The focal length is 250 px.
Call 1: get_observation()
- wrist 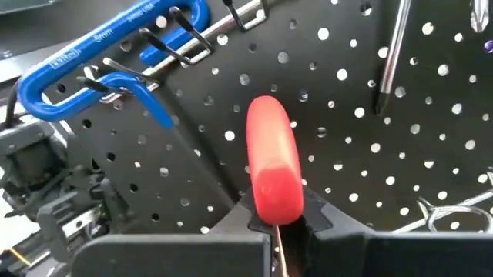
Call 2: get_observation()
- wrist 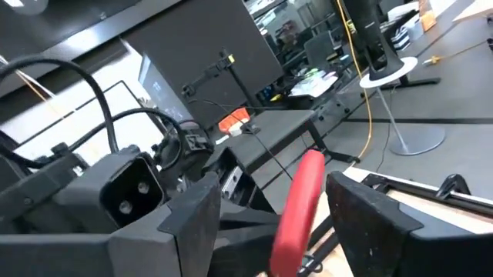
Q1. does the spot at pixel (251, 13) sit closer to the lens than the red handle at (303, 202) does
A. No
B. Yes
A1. A.

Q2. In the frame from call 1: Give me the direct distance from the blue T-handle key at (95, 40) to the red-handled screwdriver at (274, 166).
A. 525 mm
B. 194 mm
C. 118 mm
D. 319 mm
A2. C.

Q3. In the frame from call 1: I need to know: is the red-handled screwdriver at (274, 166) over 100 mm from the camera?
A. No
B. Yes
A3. A.

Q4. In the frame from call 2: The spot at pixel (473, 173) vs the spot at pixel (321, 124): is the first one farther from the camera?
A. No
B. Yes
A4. A.

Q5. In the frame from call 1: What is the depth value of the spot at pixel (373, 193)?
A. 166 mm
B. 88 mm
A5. A.

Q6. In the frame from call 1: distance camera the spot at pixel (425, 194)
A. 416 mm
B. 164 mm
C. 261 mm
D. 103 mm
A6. B.

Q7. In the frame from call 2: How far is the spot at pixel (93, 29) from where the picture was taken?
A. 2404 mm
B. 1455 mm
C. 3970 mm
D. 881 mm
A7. A.

